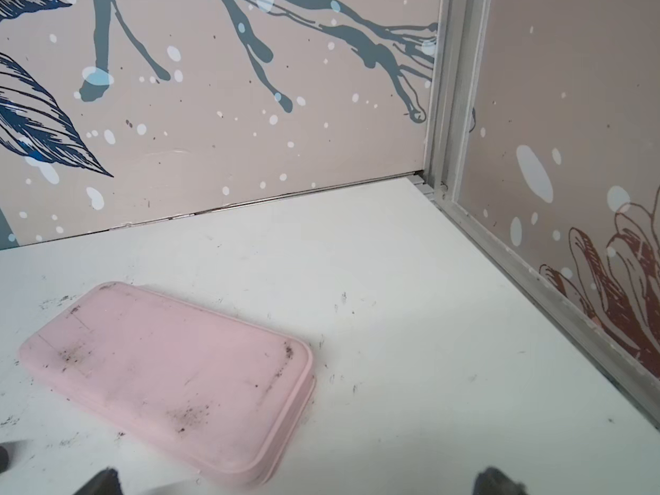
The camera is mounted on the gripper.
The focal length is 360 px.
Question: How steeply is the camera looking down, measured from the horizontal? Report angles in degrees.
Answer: roughly 33°

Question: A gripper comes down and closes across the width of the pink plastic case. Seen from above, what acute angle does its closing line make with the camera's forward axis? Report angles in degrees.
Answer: roughly 22°

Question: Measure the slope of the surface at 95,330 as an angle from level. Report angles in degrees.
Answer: roughly 0°

